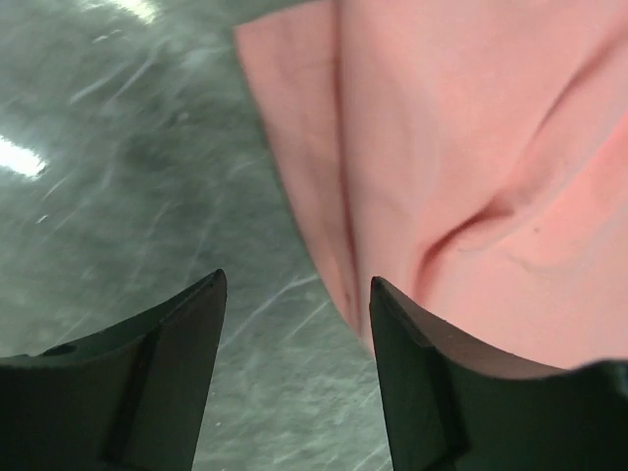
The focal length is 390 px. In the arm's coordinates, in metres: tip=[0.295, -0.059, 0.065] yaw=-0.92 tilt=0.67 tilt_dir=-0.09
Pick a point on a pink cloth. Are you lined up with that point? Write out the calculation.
Pink cloth: at (447, 134)
Where the gripper would land if lowered vertically: (251, 236)
Gap right in the picture ≈ 0.120 m
Gap up in the picture ≈ 0.043 m
Picture right, in the arm's axes = (cos(yaw), sin(yaw)) = (cos(-0.92), sin(-0.92)) = (0.606, -0.796)
Picture up, in the arm's axes = (-sin(yaw), cos(yaw)) = (0.796, 0.606)
Move = gap right · picture right + gap up · picture up = 0.120 · (0.606, -0.796) + 0.043 · (0.796, 0.606) = (0.107, -0.069) m
New position = tip + move = (0.295, -0.059) + (0.107, -0.069) = (0.402, -0.128) m
Distance to move = √(0.107² + (-0.069)²) = 0.127 m
Lined up (within 0.02 m)? 0.127 ≥ 0.02, so no
